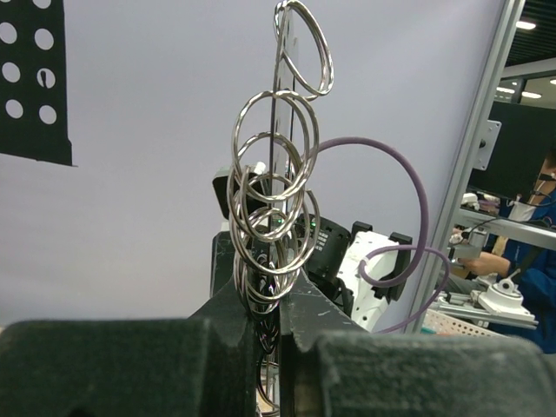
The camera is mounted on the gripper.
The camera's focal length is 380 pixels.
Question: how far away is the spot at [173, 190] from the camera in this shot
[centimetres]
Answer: Approximately 79.7 cm.

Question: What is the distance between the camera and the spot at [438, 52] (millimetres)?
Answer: Approximately 737 mm.

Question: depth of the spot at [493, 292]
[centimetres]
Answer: Approximately 133.4 cm.

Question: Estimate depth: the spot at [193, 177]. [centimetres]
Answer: Approximately 79.1 cm.

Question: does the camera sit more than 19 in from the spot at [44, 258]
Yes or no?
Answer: Yes.

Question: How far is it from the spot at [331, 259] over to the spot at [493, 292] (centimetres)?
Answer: Approximately 123.5 cm.

